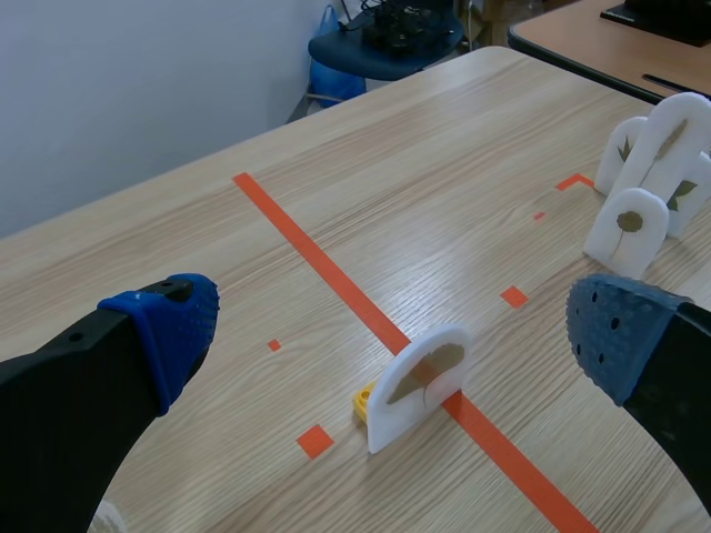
Which of the two, the point at x=396, y=87 or the point at x=677, y=390, is further from the camera? Reply in plain English.
=> The point at x=396, y=87 is further.
I'd like the distance from the camera to the point at x=549, y=434. Round it. Reply in plain English.
=> It's about 12 inches away.
Is the point at x=419, y=311 in front of the point at x=123, y=513, as seen from the camera?
=> no
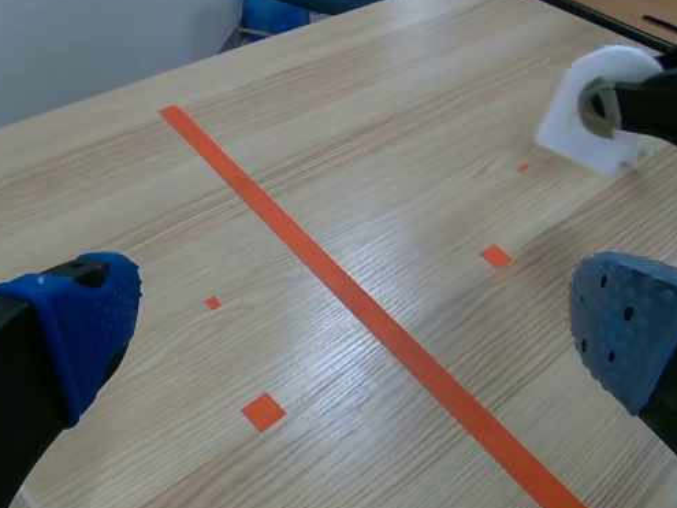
Which of the two, the point at x=493, y=388 or the point at x=130, y=238, is further from the camera? Reply in plain English.
=> The point at x=130, y=238 is further.
I'd like the distance from the camera to the point at x=475, y=434. Round it. Reply in plain English.
=> It's about 13 inches away.
Is the point at x=442, y=288 in front of the point at x=163, y=69, as seen from the camera?
=> yes
